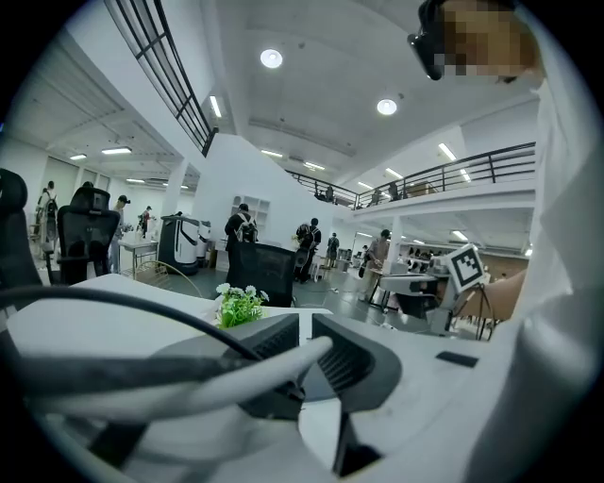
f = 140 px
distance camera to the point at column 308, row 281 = 378.5 centimetres.
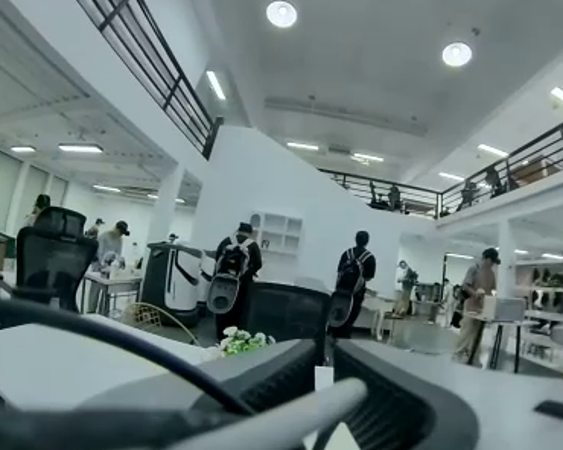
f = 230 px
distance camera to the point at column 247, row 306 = 126.7 centimetres.
